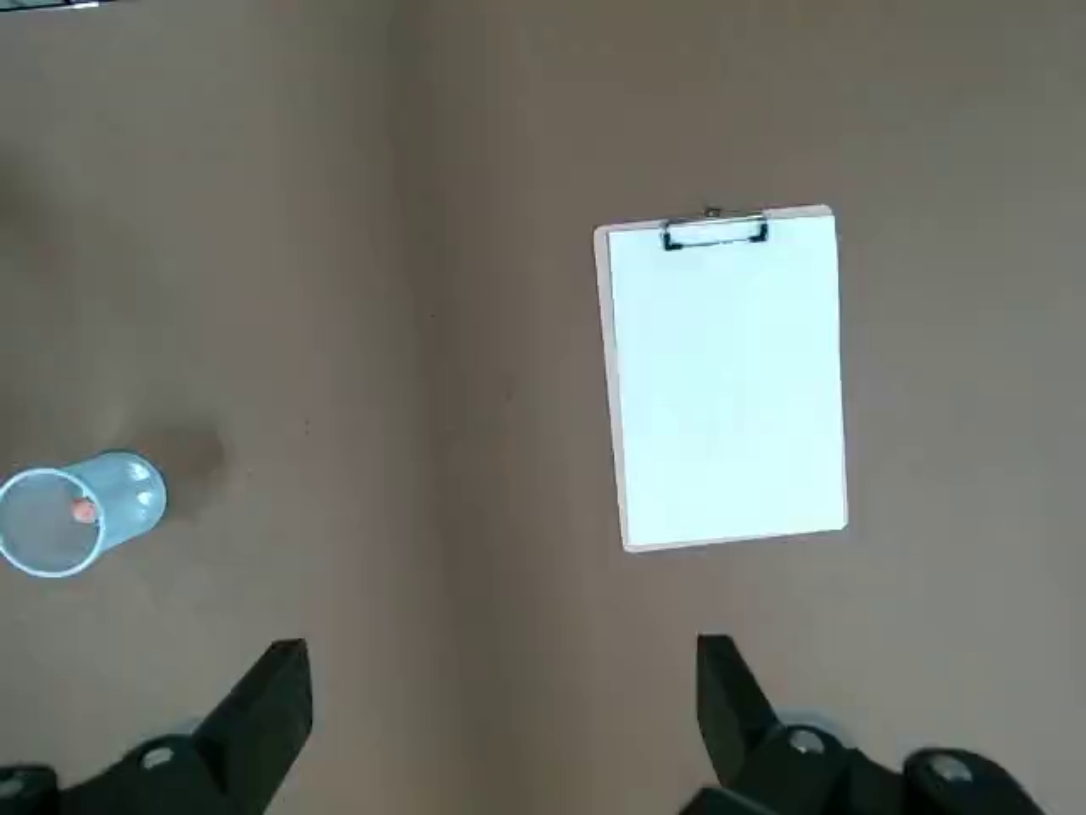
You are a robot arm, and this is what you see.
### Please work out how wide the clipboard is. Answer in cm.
Approximately 21.9 centimetres.

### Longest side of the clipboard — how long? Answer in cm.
Approximately 31.1 centimetres.

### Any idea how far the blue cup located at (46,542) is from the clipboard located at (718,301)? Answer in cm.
Approximately 61.9 centimetres.

